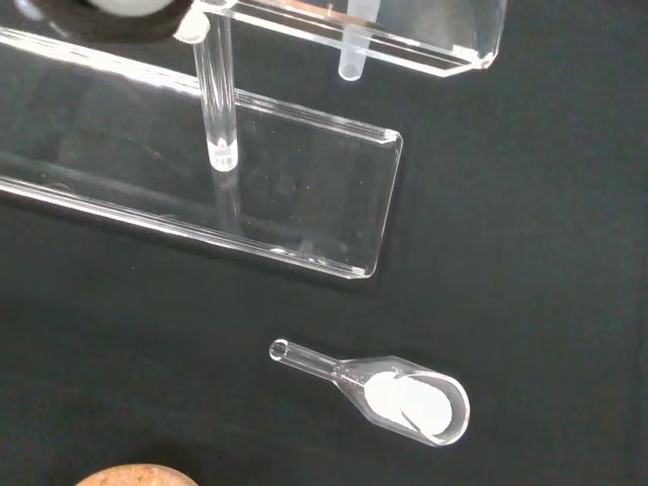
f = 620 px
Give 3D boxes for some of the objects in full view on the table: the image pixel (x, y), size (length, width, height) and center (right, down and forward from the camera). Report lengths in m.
glass scoop: [400, 396]; [0.105, 0.034, 0.016]; [0.023, 0.073, 0.319] m

